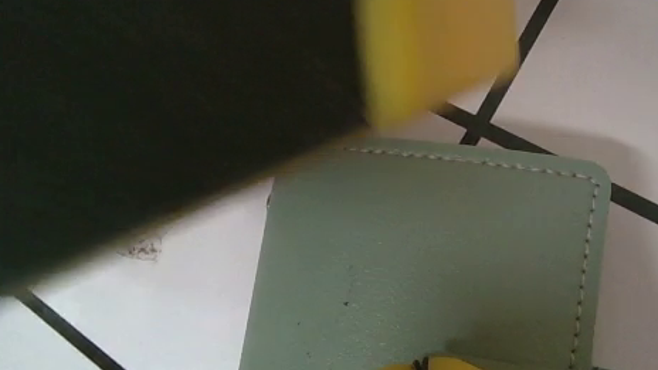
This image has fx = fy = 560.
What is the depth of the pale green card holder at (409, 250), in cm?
11.5
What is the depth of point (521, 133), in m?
0.132
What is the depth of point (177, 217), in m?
0.041
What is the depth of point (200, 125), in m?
0.041
